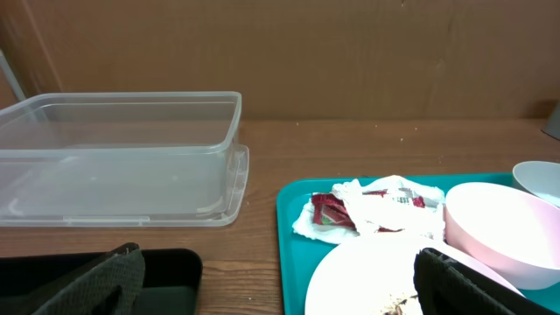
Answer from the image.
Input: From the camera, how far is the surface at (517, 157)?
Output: 484mm
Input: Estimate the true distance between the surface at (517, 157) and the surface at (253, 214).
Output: 466mm
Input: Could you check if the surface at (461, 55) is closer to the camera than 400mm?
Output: no
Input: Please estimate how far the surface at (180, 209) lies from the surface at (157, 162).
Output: 77mm
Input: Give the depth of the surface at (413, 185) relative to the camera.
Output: 370mm
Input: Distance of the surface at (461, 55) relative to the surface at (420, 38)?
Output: 96mm
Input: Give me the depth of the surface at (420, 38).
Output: 534mm
